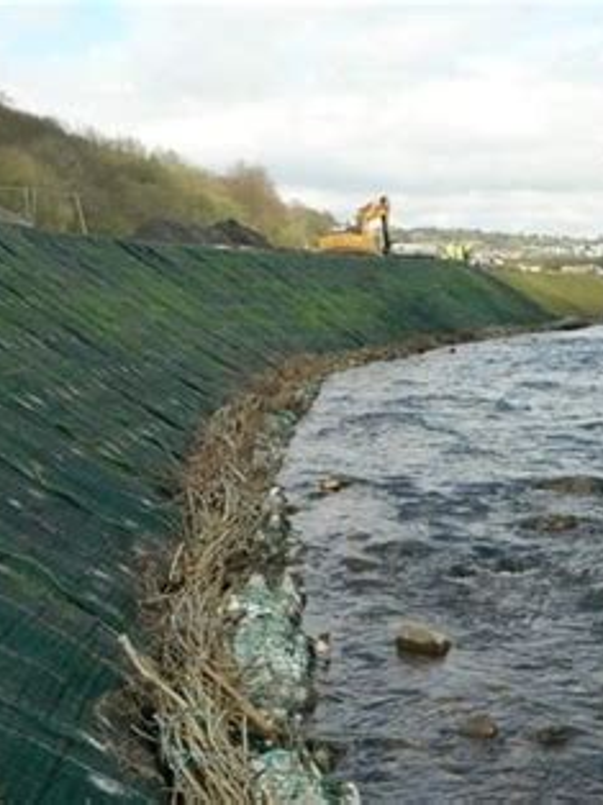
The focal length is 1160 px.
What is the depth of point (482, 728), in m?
7.92
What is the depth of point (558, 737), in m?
7.85
